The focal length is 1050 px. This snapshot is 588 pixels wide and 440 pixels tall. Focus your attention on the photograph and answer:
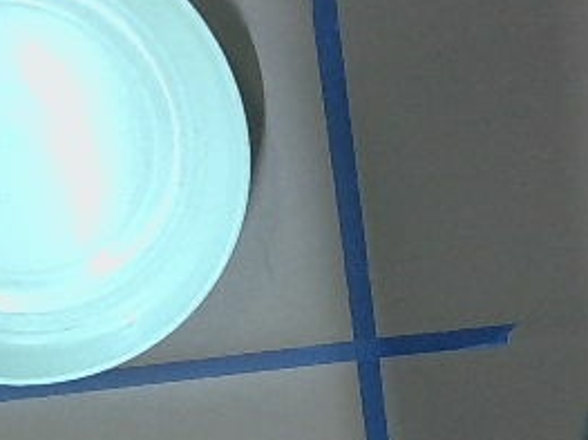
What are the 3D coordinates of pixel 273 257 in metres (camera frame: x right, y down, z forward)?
(-0.009, 0.016, 0.442)

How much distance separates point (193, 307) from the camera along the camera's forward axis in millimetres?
422

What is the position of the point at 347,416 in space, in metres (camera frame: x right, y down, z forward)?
(0.023, 0.088, 0.474)

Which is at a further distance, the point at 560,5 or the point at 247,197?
the point at 247,197

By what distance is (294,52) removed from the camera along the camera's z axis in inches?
16.09

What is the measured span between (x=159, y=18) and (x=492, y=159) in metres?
0.145

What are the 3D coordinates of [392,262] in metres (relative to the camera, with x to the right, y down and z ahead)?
(0.041, 0.018, 0.445)

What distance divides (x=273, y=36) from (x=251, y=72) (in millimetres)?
17

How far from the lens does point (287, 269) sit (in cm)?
44.5

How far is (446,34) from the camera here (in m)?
0.407

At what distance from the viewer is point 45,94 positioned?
40.5 cm

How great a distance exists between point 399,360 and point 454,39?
14.3 cm

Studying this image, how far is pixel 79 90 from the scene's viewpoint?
1.327ft

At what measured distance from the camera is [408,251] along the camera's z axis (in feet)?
1.453

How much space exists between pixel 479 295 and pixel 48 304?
0.182 m

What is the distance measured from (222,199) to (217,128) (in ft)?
0.095

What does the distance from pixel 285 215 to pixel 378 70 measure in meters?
0.071

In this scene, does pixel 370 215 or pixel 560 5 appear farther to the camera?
pixel 370 215

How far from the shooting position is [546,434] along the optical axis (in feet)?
1.571

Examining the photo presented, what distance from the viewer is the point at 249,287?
44.8 cm
